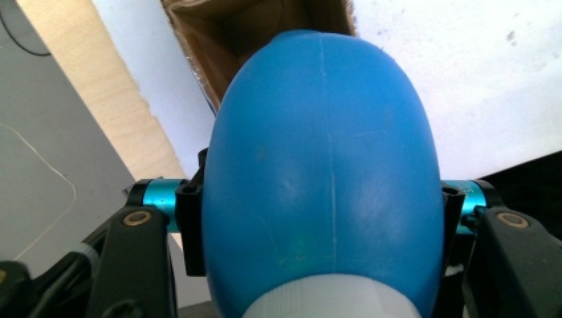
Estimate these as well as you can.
Prompt: is pixel (398, 223) closer than 4 cm to the camera
Write 1 for yes and 0 for no.
Response: 0

Prompt: Using depth, how far is pixel (386, 118) from pixel (436, 98)?
Response: roughly 31.3 cm

Prompt: Does the camera see pixel (436, 98) from a shorter distance than the bottle near (325, 179)? Write 1 for yes and 0 for no.
Response: 0

Prompt: Estimate the camera's range to pixel (386, 118).
Response: roughly 7.2 cm

Prompt: Which is closer: pixel (231, 151), pixel (439, 62)?
Response: pixel (231, 151)

Prompt: Pixel (216, 150) and pixel (451, 19): which is further from the camera?
Response: pixel (451, 19)

